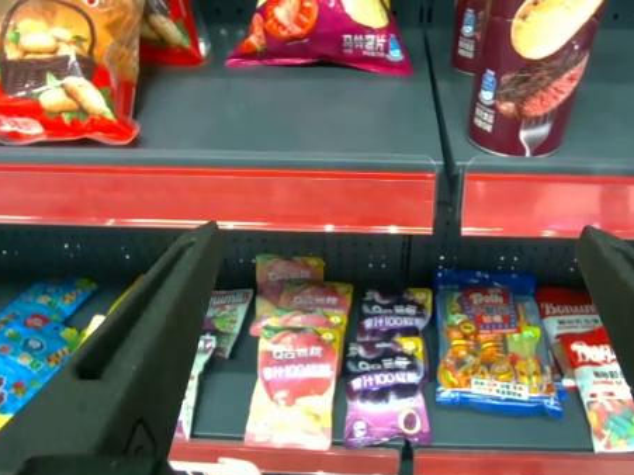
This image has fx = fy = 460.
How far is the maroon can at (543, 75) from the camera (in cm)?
27.3
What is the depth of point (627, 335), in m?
0.102
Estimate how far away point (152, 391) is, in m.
0.085
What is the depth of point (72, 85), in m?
0.309
